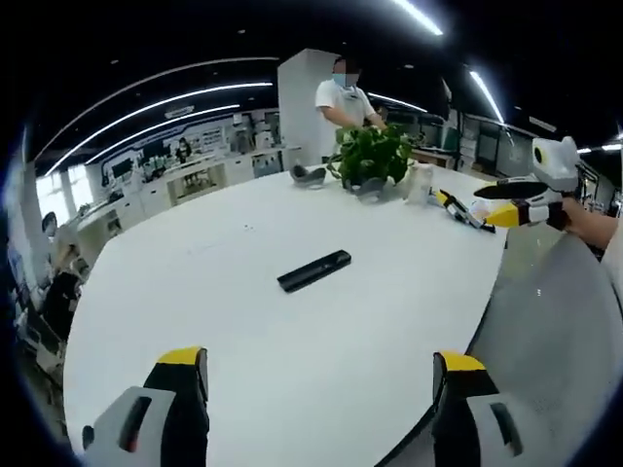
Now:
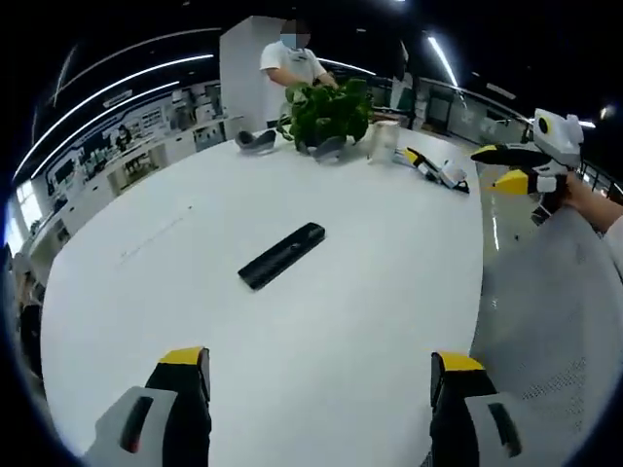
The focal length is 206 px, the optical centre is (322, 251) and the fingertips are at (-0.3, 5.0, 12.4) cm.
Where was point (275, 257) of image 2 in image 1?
[308, 271]
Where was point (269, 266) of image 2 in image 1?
[302, 277]
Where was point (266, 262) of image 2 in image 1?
[300, 274]
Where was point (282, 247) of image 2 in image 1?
[315, 265]
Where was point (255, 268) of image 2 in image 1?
[291, 277]
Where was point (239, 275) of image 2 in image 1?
[278, 281]
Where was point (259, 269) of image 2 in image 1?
[294, 278]
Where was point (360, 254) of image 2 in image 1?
[378, 277]
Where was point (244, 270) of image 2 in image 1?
[282, 278]
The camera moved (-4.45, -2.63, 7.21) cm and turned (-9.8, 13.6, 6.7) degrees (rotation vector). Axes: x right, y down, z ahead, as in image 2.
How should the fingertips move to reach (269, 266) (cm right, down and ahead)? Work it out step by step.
Same point in image 1: (302, 277)
Lens distortion: small
Without the rotation = (302, 277) rotated by (9.8, -13.6, -6.7) degrees = (252, 247)
Shift in y = 247 − 266 = -19 px
Pixels from centre = 247 − 251 = -4 px
Depth = (focal length × move down − pixels from centre × move ahead) ÷ shift = (206 × (-2.63) − (-4) × 7.21) ÷ (-19) = (-541.78 − (-28.84)) ÷ (-19) = -512.94 ÷ (-19) = 27.0 cm
Right of the camera ≈ -7.2 cm
Down from the camera ≈ 1.9 cm
Offset = (right, down, depth) − fingertips = (-7.2, 1.9, 27.0) − (-0.3, 5.0, 12.4) = (-6.9, -3.1, 14.6) cm
Between the fingers? no
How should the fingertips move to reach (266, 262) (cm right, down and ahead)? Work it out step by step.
Same point in image 1: (300, 274)
Lens distortion: small
Without the rotation = (300, 274) rotated by (9.8, -13.6, -6.7) degrees = (249, 244)
Shift in y = 244 − 262 = -18 px
Pixels from centre = 244 − 251 = -7 px
Depth = (focal length × move down − pixels from centre × move ahead) ÷ shift = (206 × (-2.63) − (-7) × 7.21) ÷ (-18) = (-541.78 − (-50.47)) ÷ (-18) = -491.31 ÷ (-18) = 27.3 cm
Right of the camera ≈ -7.7 cm
Down from the camera ≈ 1.4 cm
Offset = (right, down, depth) − fingertips = (-7.7, 1.4, 27.3) − (-0.3, 5.0, 12.4) = (-7.4, -3.6, 14.9) cm
Between the fingers? no
